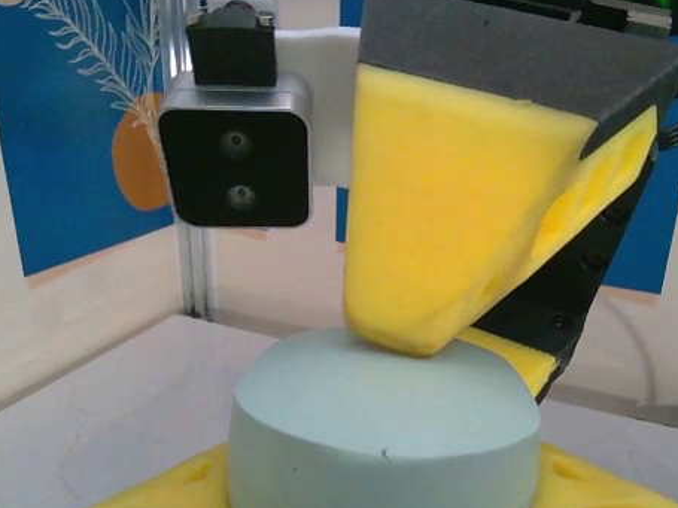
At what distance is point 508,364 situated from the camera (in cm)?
8.7

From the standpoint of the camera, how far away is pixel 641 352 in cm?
67.6

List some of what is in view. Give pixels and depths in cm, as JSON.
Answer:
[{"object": "charging case", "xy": [380, 465], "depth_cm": 5.9}]

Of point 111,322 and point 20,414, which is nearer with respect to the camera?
point 20,414

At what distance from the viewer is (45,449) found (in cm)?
58.6

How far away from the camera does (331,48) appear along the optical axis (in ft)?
0.532

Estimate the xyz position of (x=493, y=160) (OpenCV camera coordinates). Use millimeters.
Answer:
(20, -12, 75)

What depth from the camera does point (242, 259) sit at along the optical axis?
906mm

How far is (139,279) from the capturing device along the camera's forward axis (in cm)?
84.4

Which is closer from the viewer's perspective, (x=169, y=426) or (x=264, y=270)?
(x=169, y=426)

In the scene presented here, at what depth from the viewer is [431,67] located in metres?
0.082

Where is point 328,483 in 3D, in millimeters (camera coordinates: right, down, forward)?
(-1, 24, 60)

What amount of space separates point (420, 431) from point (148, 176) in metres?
0.829

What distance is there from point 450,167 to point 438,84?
0.012m

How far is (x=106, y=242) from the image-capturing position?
782 millimetres

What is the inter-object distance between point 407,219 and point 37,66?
701mm

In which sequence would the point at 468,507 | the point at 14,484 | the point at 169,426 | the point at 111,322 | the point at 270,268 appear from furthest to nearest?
the point at 270,268
the point at 111,322
the point at 169,426
the point at 14,484
the point at 468,507

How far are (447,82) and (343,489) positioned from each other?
0.053 meters
